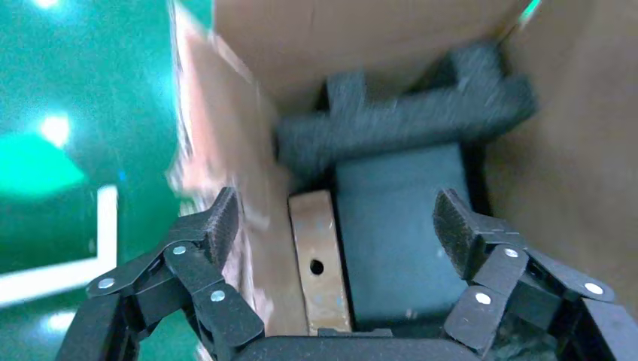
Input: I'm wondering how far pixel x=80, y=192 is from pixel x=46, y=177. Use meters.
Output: about 0.053 meters
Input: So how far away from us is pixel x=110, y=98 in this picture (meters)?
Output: about 0.414 meters
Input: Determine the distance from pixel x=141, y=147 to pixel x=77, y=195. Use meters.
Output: about 0.109 meters
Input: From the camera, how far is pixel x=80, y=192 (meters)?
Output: about 0.422 meters
